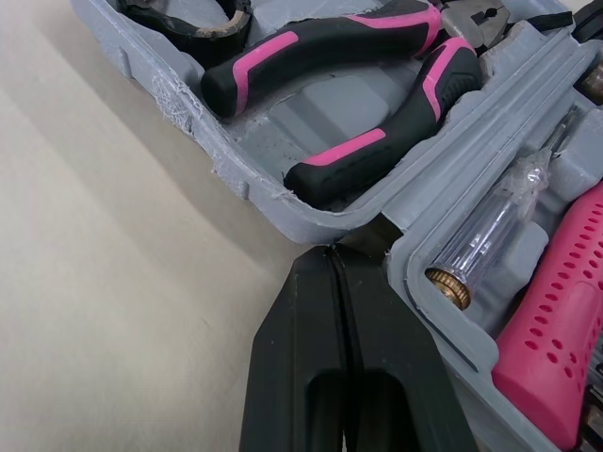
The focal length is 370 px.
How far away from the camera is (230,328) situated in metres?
0.09

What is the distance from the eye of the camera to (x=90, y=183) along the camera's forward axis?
95mm

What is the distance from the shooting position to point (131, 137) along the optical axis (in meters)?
0.10

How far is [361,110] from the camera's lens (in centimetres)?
12.0

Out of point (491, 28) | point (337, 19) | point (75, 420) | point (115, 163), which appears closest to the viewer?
point (75, 420)

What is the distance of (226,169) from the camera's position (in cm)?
9.3

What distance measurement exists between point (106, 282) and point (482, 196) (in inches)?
4.05

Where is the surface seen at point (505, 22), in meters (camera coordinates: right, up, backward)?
(0.090, 0.091, -0.162)

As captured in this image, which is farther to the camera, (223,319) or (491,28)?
(491,28)

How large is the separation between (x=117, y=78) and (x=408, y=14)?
10.2 cm

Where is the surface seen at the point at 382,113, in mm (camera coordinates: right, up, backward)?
(27, 38, -122)

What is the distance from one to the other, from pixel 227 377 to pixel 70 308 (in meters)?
0.04

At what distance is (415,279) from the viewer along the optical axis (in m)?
0.09

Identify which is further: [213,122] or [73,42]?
[73,42]

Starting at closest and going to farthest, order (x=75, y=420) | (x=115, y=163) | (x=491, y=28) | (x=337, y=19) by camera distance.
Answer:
(x=75, y=420) → (x=115, y=163) → (x=337, y=19) → (x=491, y=28)

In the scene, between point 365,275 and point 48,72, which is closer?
point 365,275

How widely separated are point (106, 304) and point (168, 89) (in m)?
0.05

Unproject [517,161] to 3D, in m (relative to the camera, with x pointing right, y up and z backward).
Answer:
(0.070, 0.021, -0.119)

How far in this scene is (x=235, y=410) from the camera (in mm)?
84

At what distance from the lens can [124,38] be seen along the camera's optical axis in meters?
0.10

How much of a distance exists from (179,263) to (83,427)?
0.128ft

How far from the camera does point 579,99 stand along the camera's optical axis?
0.15 meters

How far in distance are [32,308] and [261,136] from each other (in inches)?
2.82
